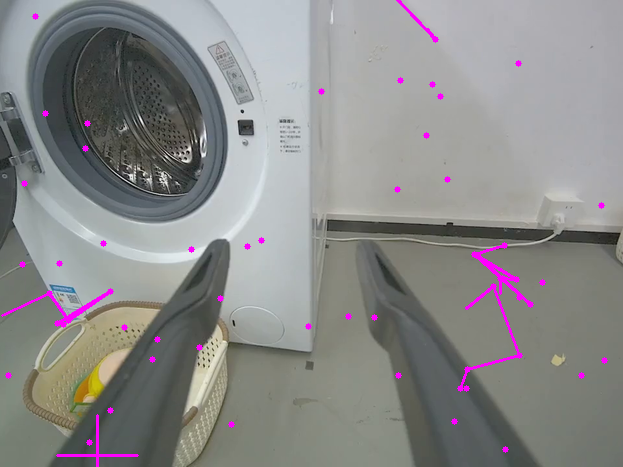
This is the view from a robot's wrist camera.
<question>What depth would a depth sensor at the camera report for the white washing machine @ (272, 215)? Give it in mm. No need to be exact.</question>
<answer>504</answer>
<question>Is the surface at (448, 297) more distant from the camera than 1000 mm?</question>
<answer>No.</answer>
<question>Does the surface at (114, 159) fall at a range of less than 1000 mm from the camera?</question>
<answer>Yes.</answer>
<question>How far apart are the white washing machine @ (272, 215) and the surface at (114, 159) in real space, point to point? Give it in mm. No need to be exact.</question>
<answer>387</answer>
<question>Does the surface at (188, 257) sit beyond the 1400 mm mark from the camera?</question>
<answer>No.</answer>
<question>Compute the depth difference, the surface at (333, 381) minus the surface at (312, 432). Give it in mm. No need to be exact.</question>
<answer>88</answer>
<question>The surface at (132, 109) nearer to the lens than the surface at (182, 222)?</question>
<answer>No.</answer>
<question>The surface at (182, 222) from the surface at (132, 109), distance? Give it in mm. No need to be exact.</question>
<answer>341</answer>
